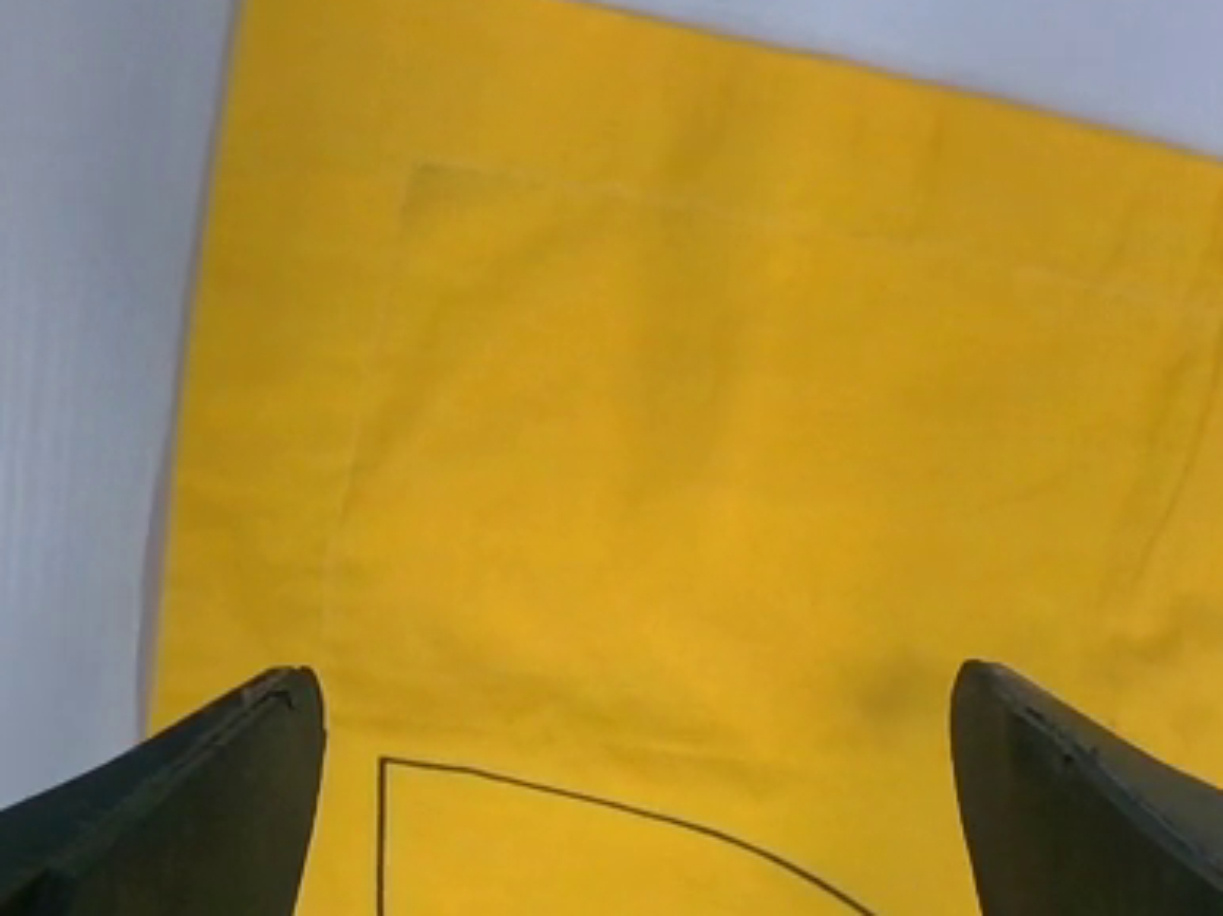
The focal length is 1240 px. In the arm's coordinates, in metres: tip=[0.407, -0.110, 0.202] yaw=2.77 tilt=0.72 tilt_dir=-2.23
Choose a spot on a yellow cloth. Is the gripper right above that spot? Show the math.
Yellow cloth: pixel (666, 391)
Spot straight below the gripper: (476, 487)
Gap right in the image: about 0.050 m
Gap up in the image: about 0.024 m
Image right, in the arm's axes = (cos(yaw), sin(yaw)) = (cos(2.77), sin(2.77)) = (-0.932, 0.363)
Image up, in the arm's axes = (-sin(yaw), cos(yaw)) = (-0.363, -0.932)
Move = gap right * image right + gap up * image up = 0.050 * (-0.932, 0.363) + 0.024 * (-0.363, -0.932) = (-0.055, -0.004) m
New position = tip + move = (0.407, -0.110) + (-0.055, -0.004) = (0.352, -0.114) m
Distance to move = sqrt((-0.055)^2 + (-0.004)^2) = 0.055 m
Lined up (within 0.02 m)? 0.055 >= 0.02, so no
